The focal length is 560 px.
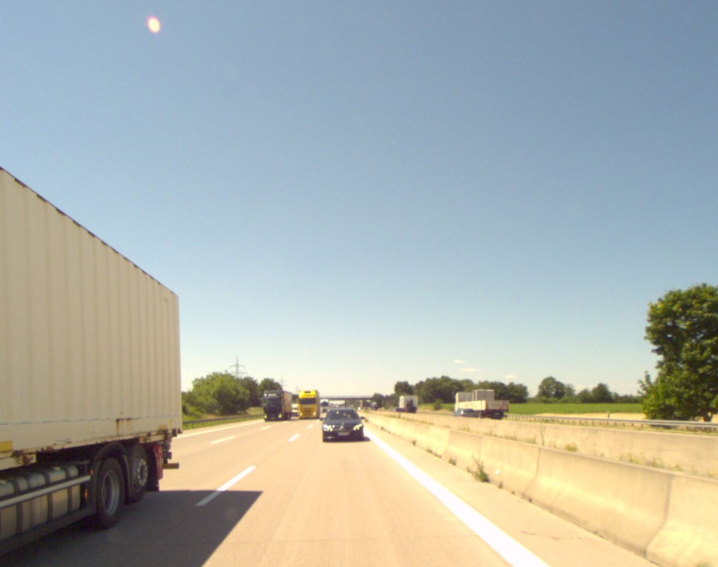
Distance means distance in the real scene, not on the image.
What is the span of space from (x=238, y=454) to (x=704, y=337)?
34.6 metres

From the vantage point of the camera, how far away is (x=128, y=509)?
758cm

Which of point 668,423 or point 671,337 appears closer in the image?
point 668,423

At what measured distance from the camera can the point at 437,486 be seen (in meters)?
10.7

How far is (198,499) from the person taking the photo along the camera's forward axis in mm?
9755

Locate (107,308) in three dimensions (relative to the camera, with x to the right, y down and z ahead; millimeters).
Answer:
(-3379, 352, 7510)

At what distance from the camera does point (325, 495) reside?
32.3 ft

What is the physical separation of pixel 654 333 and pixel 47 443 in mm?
45594

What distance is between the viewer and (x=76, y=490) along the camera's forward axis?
237 inches

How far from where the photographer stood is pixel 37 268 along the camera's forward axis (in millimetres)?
5819

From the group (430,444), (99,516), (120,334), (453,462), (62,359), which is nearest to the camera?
(62,359)

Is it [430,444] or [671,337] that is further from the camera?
[671,337]

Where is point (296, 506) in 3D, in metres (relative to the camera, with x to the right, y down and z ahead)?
(-1.04, 3.67, 8.77)

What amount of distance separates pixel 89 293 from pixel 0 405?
2385 millimetres

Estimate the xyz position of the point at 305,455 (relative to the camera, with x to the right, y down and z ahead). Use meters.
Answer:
(-1.81, 5.71, 18.09)

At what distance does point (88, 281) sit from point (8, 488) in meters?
2.66

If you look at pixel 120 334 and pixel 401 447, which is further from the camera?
pixel 401 447

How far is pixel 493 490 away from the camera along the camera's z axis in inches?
389

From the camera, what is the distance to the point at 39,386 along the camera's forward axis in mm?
5557

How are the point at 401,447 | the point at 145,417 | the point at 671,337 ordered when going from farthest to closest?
the point at 671,337 → the point at 401,447 → the point at 145,417

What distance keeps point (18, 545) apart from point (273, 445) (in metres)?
18.9

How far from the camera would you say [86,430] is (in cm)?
646

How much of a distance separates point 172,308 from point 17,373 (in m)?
5.46
